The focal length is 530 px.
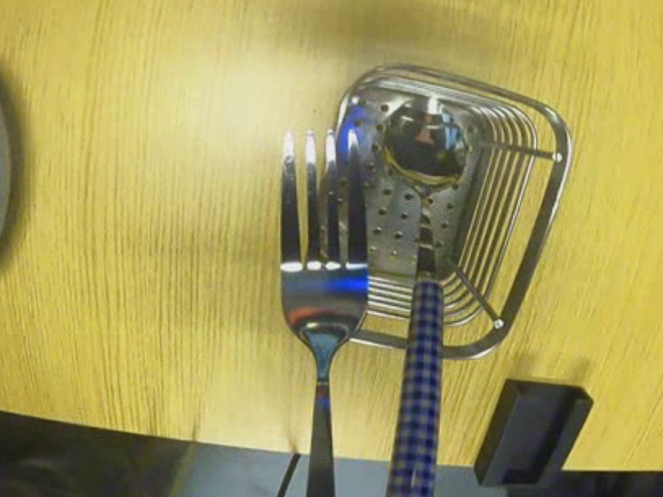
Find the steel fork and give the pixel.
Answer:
[323, 266]

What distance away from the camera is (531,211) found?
0.272m

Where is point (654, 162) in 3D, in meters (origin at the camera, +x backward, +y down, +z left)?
(-0.260, -0.066, -0.177)

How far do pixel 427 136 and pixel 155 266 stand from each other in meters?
0.160

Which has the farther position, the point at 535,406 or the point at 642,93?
the point at 535,406

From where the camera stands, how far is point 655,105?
0.251 m

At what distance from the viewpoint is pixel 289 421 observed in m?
0.308

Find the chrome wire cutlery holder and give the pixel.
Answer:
(531, 201)

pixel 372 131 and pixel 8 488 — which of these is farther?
pixel 8 488

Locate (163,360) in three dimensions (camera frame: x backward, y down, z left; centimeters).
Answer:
(-29.6, 7.2, 9.9)

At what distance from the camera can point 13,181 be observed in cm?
26.8

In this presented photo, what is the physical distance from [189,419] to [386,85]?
0.247 m

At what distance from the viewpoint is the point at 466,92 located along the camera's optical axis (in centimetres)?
25.3

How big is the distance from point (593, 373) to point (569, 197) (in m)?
0.128

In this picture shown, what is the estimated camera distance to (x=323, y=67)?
0.254m

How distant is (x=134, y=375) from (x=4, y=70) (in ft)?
0.744

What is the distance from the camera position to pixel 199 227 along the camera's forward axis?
276 mm

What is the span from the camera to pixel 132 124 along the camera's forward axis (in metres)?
0.260

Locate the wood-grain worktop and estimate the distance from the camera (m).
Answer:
(181, 5), 0.243 m
